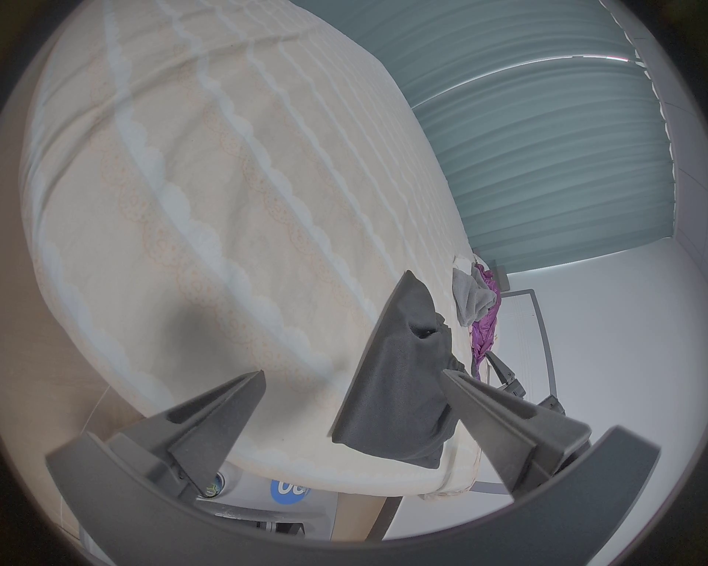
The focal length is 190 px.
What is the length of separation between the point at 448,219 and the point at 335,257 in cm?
68.6

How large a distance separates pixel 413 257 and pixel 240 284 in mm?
266

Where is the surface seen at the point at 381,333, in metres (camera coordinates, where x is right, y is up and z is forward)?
(0.028, -0.050, 0.185)

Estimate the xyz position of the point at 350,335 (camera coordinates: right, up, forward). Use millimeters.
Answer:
(-2, -45, 163)

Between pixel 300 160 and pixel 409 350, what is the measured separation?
0.216 m

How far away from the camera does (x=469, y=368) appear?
581 mm

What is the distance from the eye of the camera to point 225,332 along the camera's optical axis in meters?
0.090

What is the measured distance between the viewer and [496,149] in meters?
1.015

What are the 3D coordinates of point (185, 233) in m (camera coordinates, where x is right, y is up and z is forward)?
(-0.089, 0.026, 0.079)

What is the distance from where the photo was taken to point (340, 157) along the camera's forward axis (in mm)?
203

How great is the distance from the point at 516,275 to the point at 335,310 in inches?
83.05

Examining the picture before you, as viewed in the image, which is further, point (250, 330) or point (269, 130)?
point (269, 130)

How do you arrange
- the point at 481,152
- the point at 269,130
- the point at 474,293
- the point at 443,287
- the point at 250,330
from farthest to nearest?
the point at 481,152, the point at 474,293, the point at 443,287, the point at 269,130, the point at 250,330

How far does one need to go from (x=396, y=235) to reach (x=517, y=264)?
195.2 cm

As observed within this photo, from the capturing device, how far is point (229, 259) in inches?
3.85

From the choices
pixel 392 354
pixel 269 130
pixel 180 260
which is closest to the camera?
pixel 180 260

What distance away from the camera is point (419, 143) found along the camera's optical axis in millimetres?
651

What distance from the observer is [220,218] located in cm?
9.6

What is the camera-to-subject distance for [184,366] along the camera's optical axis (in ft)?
0.232

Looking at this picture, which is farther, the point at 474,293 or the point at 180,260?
the point at 474,293

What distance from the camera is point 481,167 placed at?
1155 millimetres

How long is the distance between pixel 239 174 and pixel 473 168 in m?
1.689
